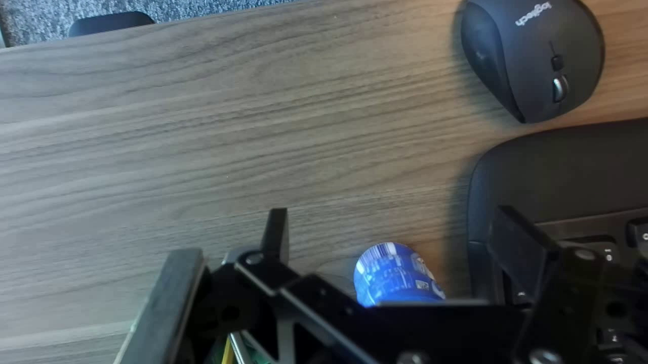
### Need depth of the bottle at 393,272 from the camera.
238 millimetres

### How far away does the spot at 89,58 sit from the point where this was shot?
259 millimetres

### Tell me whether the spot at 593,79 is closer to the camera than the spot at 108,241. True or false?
true

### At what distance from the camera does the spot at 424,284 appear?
227 millimetres

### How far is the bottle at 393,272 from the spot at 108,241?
220 millimetres

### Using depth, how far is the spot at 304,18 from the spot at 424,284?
191 millimetres

